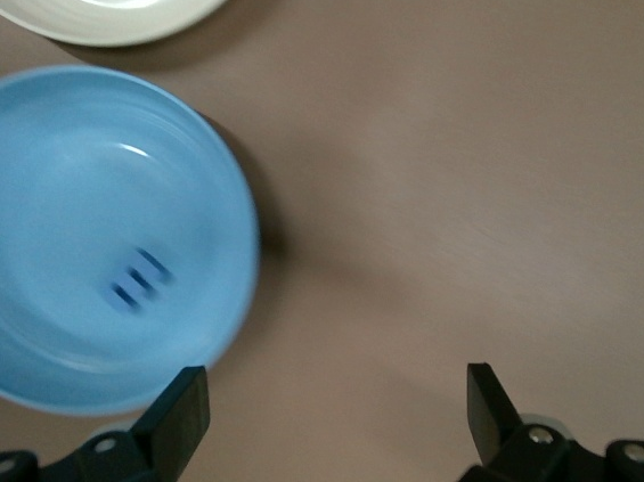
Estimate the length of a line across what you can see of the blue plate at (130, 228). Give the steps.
Actual size ≈ 19.3 cm
Edge pixels: (129, 75), (129, 409)
Size in the image = 409 - 75 = 334 px
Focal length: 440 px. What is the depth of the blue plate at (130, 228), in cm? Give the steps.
Distance = focal length * actual size / size in the image = 440 * 19.3 / 334 = 25.4 cm
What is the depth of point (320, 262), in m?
0.281
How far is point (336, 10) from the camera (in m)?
0.275
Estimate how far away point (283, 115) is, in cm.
27.6
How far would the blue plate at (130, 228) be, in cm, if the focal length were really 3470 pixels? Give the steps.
Distance = focal length * actual size / size in the image = 3470 * 19.3 / 334 = 200.5 cm
